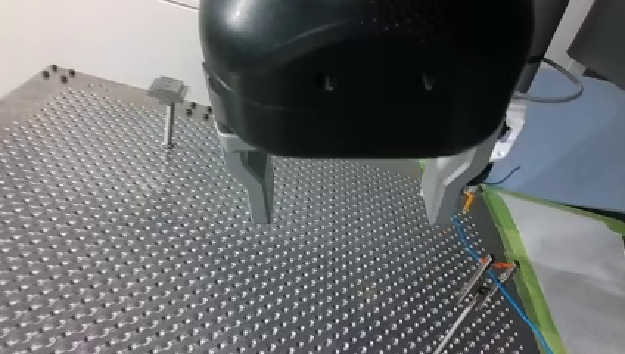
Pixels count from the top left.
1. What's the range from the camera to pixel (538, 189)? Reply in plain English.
36.9 in from the camera.
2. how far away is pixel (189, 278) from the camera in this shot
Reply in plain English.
Around 19.9 in.
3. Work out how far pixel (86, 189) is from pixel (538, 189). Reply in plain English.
~33.0 in
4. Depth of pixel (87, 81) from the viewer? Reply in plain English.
Estimated at 30.7 in.
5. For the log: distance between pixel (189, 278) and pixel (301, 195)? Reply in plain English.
Straight line: 9.4 in.
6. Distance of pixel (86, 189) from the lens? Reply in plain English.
I'd estimate 22.5 in.
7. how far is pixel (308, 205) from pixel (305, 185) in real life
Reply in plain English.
About 2.1 in.
